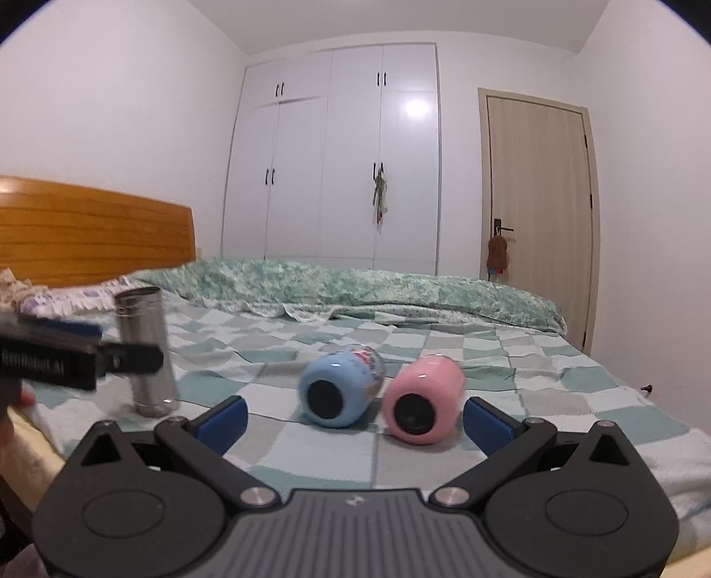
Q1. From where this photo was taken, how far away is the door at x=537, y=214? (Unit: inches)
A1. Roughly 76.8 in.

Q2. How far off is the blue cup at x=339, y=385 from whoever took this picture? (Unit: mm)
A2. It's 338 mm away.

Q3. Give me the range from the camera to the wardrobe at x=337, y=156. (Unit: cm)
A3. That's 221.2 cm.

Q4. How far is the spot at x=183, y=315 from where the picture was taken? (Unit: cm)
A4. I'd estimate 93.9 cm.

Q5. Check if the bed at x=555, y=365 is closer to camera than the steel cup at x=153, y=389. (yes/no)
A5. no

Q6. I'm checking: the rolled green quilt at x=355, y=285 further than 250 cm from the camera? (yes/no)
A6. no

